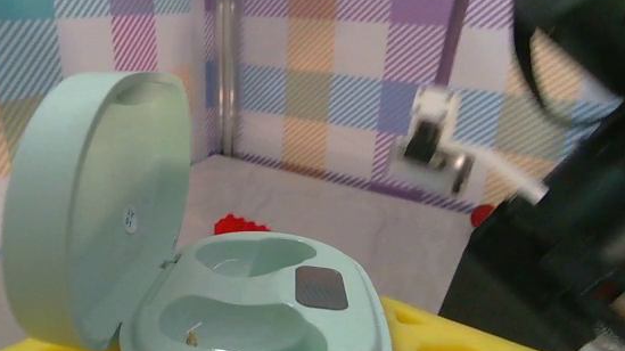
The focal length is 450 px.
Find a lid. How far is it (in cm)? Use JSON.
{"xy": [98, 185], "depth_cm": 7.0}
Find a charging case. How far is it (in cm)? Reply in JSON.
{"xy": [247, 329], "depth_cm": 6.9}
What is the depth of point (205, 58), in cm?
82.2
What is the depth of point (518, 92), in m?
0.630
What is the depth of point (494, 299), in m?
0.203
